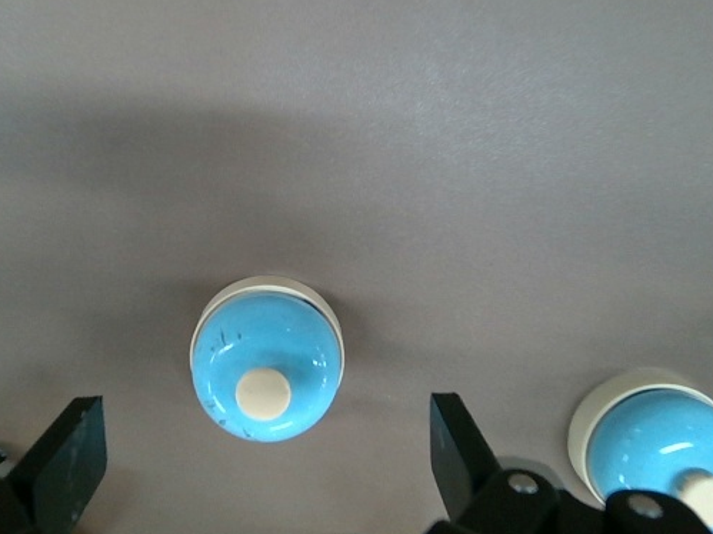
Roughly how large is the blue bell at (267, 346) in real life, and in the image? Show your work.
True size ≈ 6.3 cm
Endpoints: (267, 276), (267, 441)
Apparent size = 441 − 276 = 165 px
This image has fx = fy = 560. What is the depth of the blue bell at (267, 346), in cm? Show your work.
Depth = focal length × true size / apparent size = 560 × 6.3 / 165 = 21.4 cm
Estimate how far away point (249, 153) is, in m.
0.225
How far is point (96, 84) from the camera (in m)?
0.222
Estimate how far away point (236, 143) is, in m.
0.224
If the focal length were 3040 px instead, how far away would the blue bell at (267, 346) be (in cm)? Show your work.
Depth = focal length × true size / apparent size = 3040 × 6.3 / 165 = 116.1 cm
